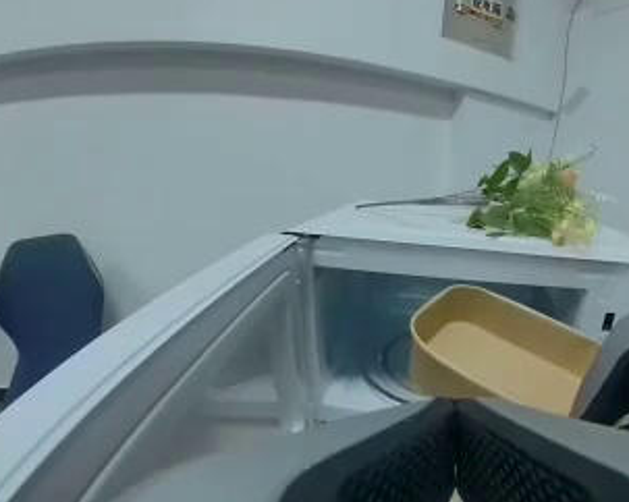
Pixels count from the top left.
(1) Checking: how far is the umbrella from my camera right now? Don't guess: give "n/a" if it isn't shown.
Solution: n/a
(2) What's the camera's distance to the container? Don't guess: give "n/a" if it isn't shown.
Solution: 9.7 inches
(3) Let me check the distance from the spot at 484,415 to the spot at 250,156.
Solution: 55.7 inches
